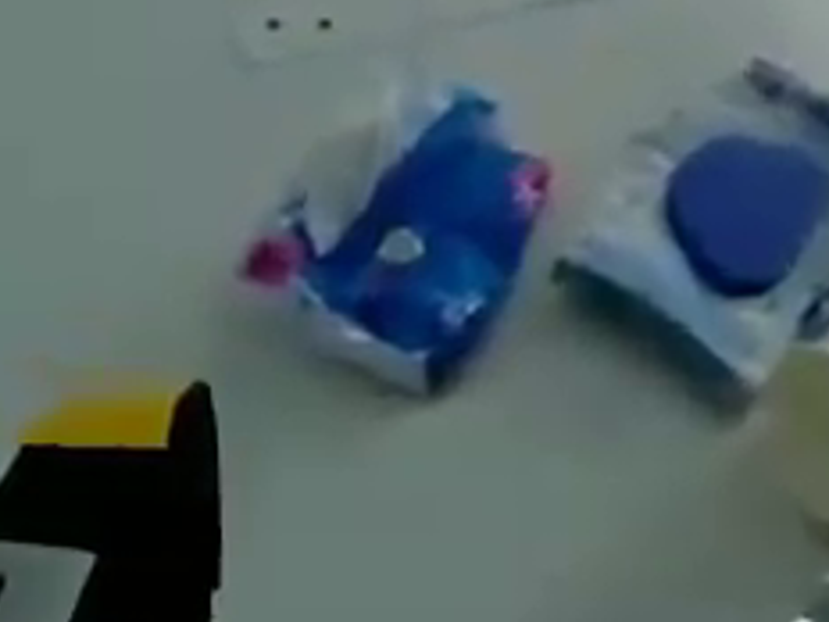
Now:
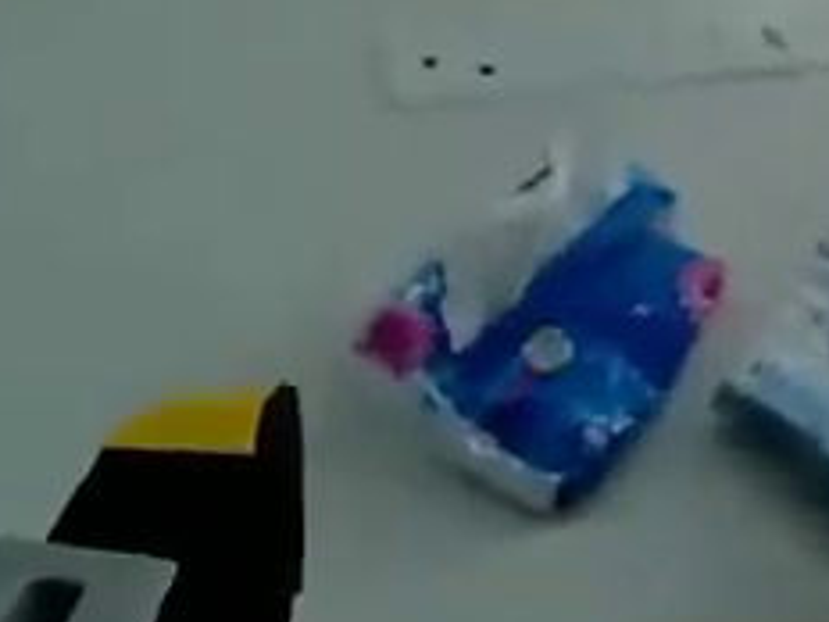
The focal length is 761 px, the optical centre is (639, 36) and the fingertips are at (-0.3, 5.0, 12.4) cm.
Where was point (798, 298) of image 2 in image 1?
[619, 182]
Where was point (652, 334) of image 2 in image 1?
[493, 227]
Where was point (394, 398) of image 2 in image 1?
[275, 305]
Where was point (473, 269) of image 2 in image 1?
[326, 189]
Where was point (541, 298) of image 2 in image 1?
[386, 204]
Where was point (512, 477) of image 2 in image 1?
[386, 361]
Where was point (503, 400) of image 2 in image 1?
[368, 294]
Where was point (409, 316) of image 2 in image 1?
[282, 242]
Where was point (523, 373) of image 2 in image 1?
[382, 269]
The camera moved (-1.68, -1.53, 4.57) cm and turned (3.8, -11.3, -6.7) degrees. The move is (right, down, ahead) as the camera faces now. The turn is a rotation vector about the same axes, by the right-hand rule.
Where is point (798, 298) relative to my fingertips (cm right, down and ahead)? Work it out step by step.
Match in image 1: (619, 182)
Lens distortion: too large to triangulate
Depth ≈ 29.6 cm
Right of the camera ≈ 6.6 cm
Down from the camera ≈ 10.8 cm
From the fingertips = (right, down, depth) - fingertips = (6.6, 10.8, 29.6) - (-0.3, 5.0, 12.4) = (6.9, 5.8, 17.2) cm
Between the fingers? no
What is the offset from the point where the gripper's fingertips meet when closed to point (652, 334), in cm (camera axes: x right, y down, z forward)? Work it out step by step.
Match in image 1: (493, 227)
Lens distortion: too large to triangulate
Depth ≈ 27.1 cm
Right of the camera ≈ 0.5 cm
Down from the camera ≈ 11.2 cm
From the fingertips = (right, down, depth) - fingertips = (0.5, 11.2, 27.1) - (-0.3, 5.0, 12.4) = (0.8, 6.2, 14.7) cm
Between the fingers? no
